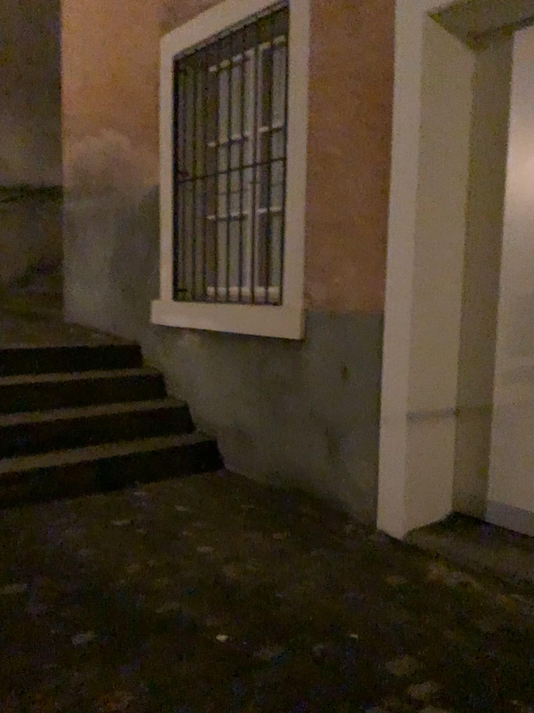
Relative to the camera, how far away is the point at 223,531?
8.94 ft

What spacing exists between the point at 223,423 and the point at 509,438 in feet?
5.17

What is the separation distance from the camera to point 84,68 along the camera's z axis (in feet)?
14.8

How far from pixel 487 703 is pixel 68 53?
4.59 meters

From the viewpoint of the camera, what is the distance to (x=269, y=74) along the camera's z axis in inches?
141

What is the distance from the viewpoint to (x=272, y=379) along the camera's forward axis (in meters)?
3.31

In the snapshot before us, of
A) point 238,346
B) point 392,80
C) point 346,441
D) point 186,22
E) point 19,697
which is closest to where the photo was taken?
point 19,697

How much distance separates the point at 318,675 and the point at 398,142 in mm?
1914

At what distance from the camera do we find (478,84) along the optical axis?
265cm

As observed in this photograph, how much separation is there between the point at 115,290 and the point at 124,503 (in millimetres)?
1896

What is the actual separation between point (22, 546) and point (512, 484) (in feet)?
6.33

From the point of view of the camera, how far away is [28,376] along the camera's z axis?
3.74 m

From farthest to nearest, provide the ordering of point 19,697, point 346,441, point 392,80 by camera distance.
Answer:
point 346,441 > point 392,80 > point 19,697

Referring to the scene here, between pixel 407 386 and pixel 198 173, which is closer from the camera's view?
pixel 407 386

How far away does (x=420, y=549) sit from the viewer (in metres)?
2.59

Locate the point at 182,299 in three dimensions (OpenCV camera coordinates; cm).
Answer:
(-52, -35, 409)

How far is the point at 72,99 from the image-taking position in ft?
15.1

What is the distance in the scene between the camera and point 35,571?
2.28 meters

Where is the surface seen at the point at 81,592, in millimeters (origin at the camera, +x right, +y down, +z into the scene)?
(-604, 768, 2132)

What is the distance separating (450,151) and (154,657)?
85.1 inches

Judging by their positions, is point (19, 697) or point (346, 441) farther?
point (346, 441)

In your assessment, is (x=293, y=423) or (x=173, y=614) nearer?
(x=173, y=614)

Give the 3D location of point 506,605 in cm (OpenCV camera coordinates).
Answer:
(77, 80, 214)
